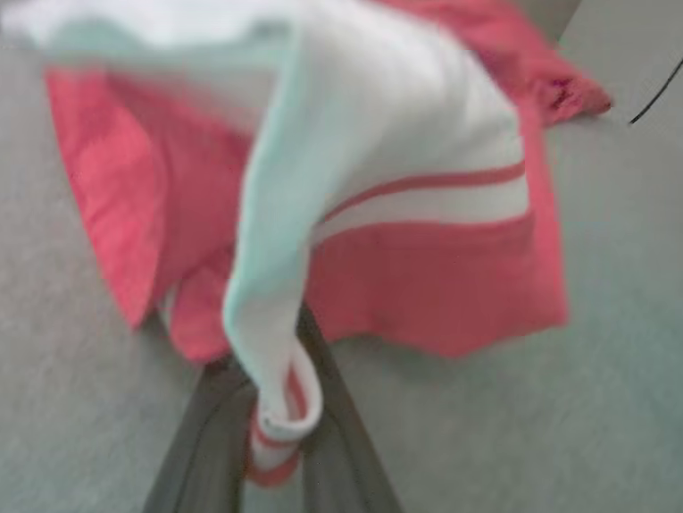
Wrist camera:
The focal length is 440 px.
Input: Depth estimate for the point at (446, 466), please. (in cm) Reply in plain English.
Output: The distance from the camera to the point at (446, 466) is 12.4 cm.
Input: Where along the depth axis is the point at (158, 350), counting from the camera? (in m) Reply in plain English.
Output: Relative to the camera, the point at (158, 350) sits at a depth of 0.111 m.
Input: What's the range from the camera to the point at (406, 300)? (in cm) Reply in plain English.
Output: In camera coordinates, the point at (406, 300) has a depth of 11.9 cm.
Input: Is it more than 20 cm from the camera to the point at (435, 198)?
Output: No
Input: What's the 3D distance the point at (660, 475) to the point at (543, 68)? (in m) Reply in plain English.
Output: Measured point to point, the point at (660, 475) and the point at (543, 68) are 0.307 m apart.
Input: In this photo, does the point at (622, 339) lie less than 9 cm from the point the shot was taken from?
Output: No
